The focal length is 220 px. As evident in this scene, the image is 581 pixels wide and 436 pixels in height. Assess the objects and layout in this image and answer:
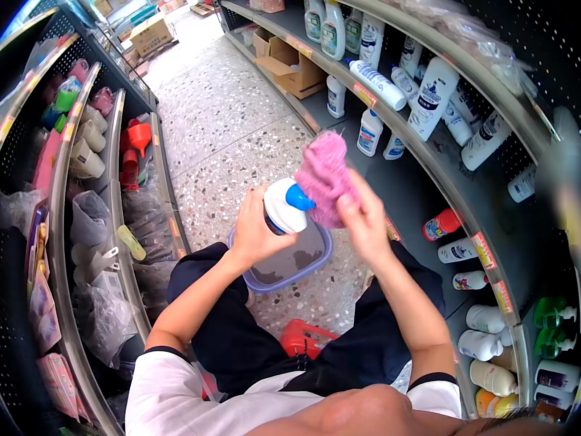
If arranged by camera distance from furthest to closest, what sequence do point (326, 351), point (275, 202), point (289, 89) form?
point (289, 89), point (326, 351), point (275, 202)

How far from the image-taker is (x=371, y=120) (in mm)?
653

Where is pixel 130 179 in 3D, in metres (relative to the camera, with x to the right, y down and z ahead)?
(-0.858, -0.211, 0.965)

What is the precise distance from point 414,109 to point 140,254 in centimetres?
85.5

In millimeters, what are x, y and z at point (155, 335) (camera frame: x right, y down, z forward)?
(-226, 197, 285)

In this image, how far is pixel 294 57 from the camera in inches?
32.00

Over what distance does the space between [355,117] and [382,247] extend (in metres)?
0.796

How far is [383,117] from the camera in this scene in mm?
515

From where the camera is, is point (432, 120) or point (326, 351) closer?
point (432, 120)

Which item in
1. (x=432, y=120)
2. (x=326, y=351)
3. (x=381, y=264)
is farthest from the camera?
(x=326, y=351)

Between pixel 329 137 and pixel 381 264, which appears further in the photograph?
pixel 381 264

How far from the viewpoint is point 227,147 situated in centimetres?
108.3

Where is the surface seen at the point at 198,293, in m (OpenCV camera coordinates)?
(-0.152, 0.124, 0.331)

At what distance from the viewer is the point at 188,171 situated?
1072 millimetres

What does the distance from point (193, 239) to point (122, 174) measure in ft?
1.961

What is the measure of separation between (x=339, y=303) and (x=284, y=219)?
0.610 metres

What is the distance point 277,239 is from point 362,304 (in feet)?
0.917

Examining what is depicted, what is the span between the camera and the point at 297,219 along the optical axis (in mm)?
336

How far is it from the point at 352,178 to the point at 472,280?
63.5cm

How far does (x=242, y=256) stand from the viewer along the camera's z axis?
35.2 centimetres

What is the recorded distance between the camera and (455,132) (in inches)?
17.07

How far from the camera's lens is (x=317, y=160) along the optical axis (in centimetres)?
23.6

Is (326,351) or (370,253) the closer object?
(370,253)
